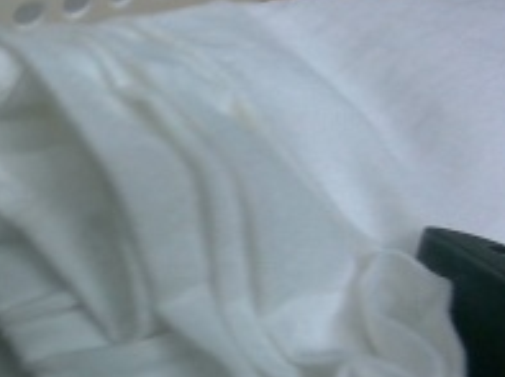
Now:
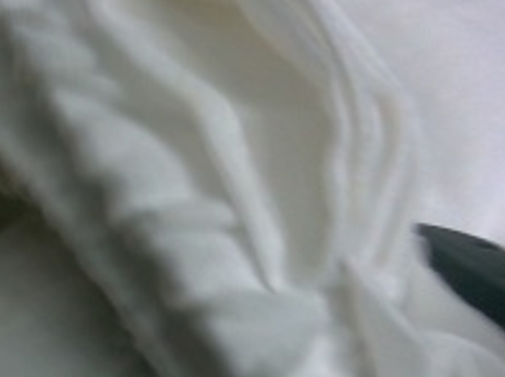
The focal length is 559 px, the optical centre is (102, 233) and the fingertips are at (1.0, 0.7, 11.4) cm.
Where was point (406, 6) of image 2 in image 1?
[408, 34]
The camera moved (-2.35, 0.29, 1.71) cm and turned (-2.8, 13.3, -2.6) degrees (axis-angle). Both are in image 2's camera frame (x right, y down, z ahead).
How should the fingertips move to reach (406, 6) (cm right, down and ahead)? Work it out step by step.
Match in image 1: (408, 34)
Lens distortion: small
Without the rotation = (408, 34) rotated by (2.8, -13.3, 2.6) degrees = (268, 33)
Disparity in x = 268 - 406 = -138 px
Pixels from centre = 268 - 102 = 166 px
Depth = (focal length · move right - pixels from centre · move ahead) / disparity = (559 · (-2.35) - 166 · 1.71) / (-138) = (-1313.65 - 283.86) / (-138) = -1597.51 / (-138) = 11.6 cm
Right of the camera = (x - centre x) · depth / focal length = (406 - 102) · 11.6 / 559 = 6.3 cm
Down from the camera = (y - centre y) · depth / focal length = (6 - 233) · 11.6 / 559 = -4.7 cm
From the fingertips = (right, down, depth) - fingertips = (6.3, -4.7, 11.6) - (1.0, 0.7, 11.4) = (5.3, -5.4, 0.2) cm
If I closed now, would that point be between the fingertips? no
